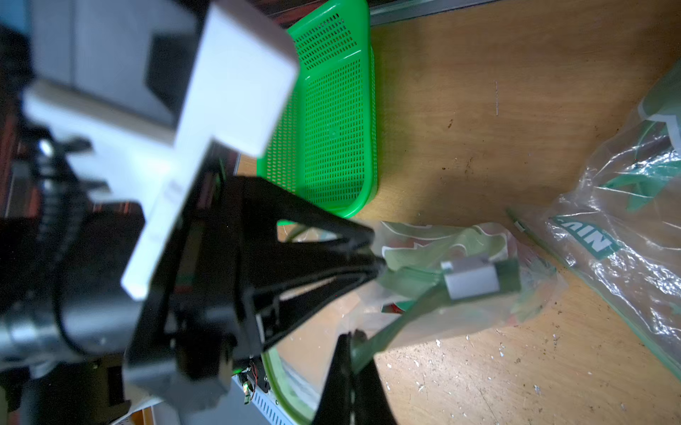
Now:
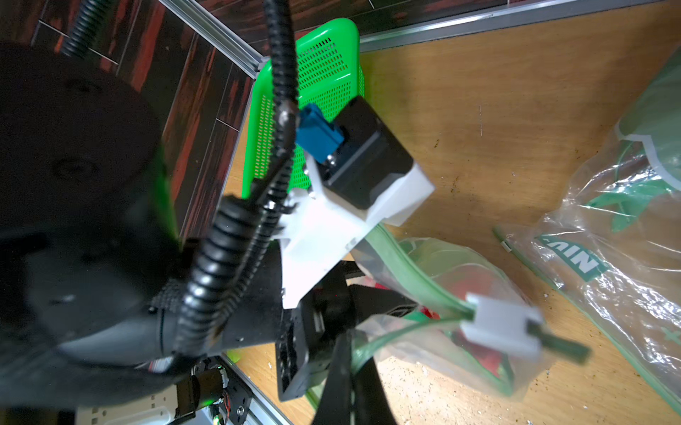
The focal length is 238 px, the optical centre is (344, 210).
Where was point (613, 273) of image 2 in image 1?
[625, 251]
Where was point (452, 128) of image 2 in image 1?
[466, 106]
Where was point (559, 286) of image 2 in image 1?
[570, 264]
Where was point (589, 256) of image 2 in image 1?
[602, 236]
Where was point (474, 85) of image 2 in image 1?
[490, 60]
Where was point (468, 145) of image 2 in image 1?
[483, 125]
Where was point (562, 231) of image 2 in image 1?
[577, 211]
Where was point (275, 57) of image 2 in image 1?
moved
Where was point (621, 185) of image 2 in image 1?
[641, 166]
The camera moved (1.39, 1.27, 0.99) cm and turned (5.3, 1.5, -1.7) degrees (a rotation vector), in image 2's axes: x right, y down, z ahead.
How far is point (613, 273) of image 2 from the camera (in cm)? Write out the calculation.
In image 1: (625, 251)
Lens distortion: small
Corrected for the turn = (625, 251) rotated by (-5.3, -1.5, 1.7) degrees = (615, 281)
Disparity in y = 281 - 273 = 8 px, too small to triangulate
Depth by eye ≈ 23.7 cm
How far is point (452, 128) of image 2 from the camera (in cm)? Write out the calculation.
In image 1: (466, 106)
Lens distortion: small, but non-square pixels can throw off triangulation
Depth by eye ≈ 38.6 cm
